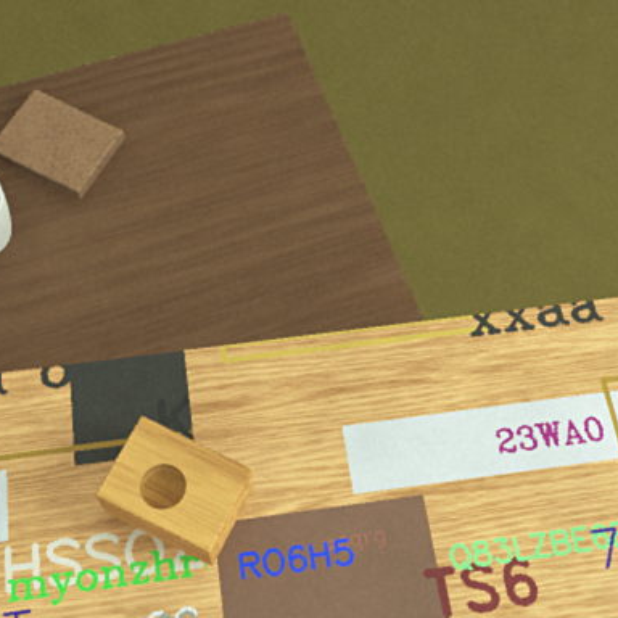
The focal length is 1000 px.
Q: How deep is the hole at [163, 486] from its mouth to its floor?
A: 0.012 meters.
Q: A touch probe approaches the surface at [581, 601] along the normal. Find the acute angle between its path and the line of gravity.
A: 0 degrees.
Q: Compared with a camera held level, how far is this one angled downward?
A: 65 degrees.
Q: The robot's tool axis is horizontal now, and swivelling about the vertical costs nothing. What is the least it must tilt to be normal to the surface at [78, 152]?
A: 90 degrees.
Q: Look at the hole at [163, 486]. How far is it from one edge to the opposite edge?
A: 0.023 meters.
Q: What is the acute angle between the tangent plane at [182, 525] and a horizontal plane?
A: 0 degrees.
